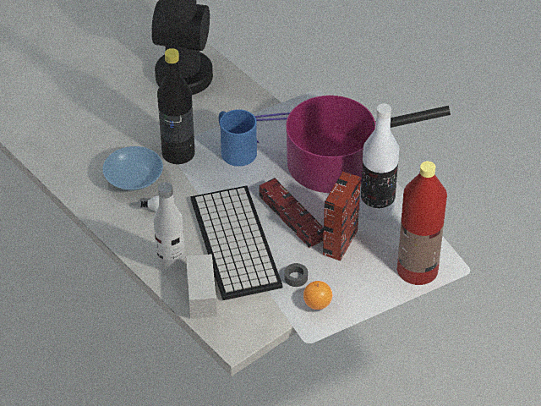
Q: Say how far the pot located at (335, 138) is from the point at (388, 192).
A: 28 cm
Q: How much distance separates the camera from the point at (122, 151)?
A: 342 cm
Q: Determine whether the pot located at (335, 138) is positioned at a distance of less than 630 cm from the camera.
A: Yes
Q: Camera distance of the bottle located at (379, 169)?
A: 320 cm
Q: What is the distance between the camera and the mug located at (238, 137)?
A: 336 cm
